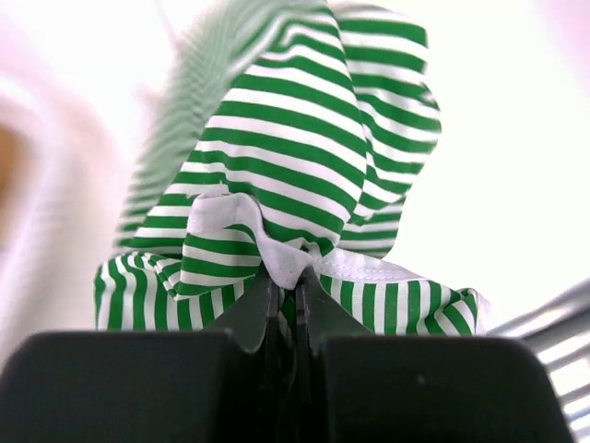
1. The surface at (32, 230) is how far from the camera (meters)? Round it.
0.19 meters
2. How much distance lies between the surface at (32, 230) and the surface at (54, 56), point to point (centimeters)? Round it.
18 centimeters
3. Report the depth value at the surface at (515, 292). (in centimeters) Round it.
29 centimeters
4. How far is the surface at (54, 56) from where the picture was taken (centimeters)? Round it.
29 centimeters
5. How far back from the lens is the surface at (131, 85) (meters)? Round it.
0.29 meters
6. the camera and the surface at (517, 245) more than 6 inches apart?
Yes
